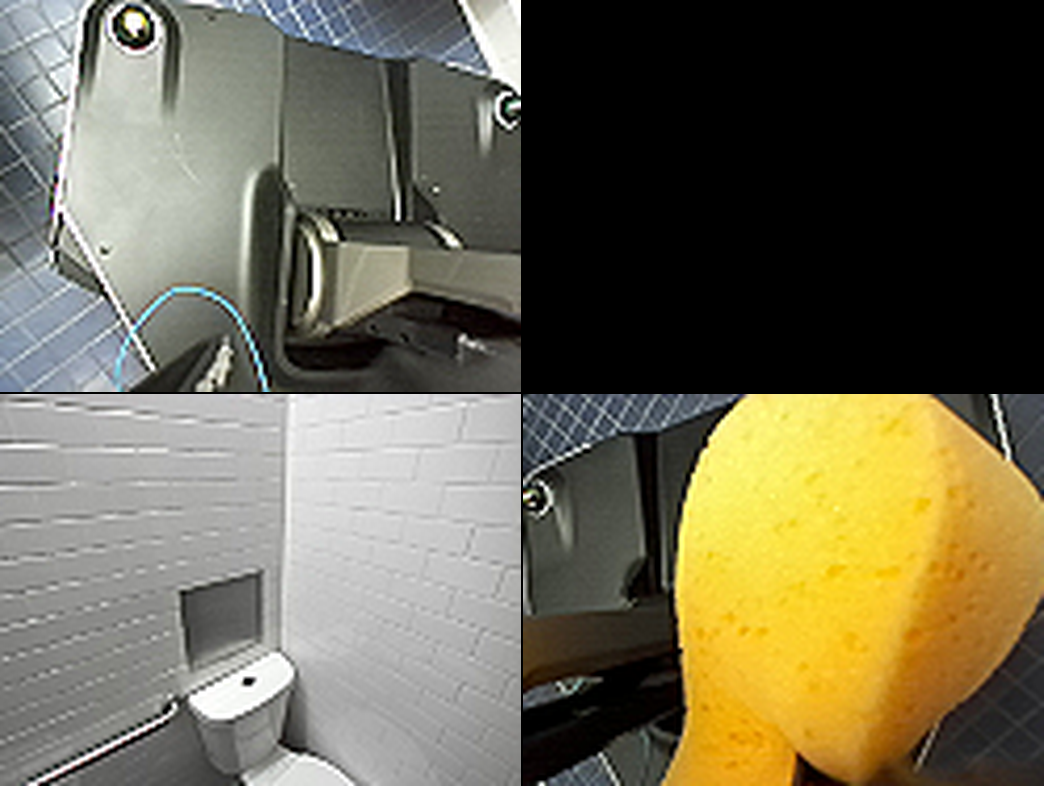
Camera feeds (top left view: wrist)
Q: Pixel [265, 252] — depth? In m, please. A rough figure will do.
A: 0.39
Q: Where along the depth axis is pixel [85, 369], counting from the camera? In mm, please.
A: 639
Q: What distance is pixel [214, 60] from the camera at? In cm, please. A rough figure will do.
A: 43
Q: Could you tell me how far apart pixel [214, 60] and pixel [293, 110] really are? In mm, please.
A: 122
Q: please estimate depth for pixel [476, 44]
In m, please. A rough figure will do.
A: 0.92
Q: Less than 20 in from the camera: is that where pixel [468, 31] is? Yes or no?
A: no
